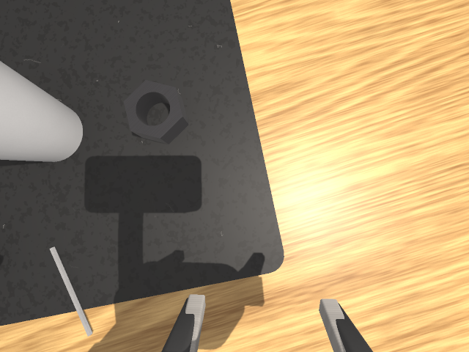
**Should you shift left or right to be lined up with the driver bit?**
Pretty sure it's left.

**Should you shift left or right to be lined up with point (275, 317)?**
Pretty sure it's right.

**Should you shift left or right to be lined up with point (220, 103)?**
Pretty sure it's left.

**Should you shift left or right to be lined up with point (458, 12)?**
Pretty sure it's right.

